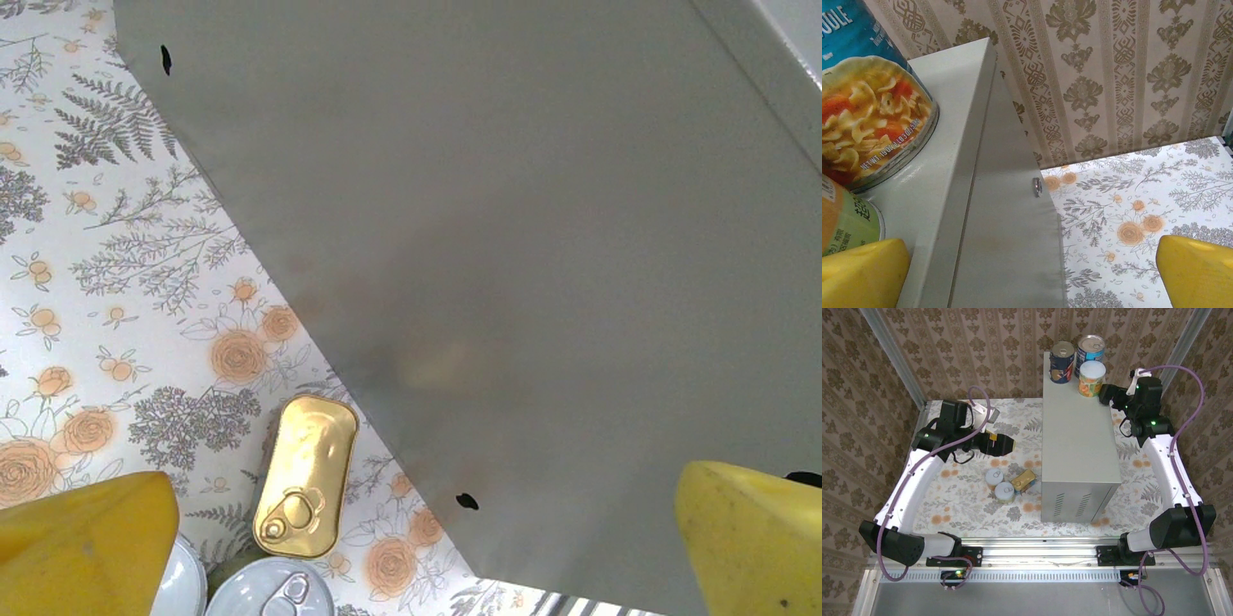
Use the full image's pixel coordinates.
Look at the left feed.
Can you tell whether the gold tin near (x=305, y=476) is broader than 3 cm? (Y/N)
Y
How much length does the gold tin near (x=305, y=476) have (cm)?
10.0
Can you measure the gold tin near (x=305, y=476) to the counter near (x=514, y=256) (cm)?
20.9
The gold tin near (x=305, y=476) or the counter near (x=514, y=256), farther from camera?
gold tin
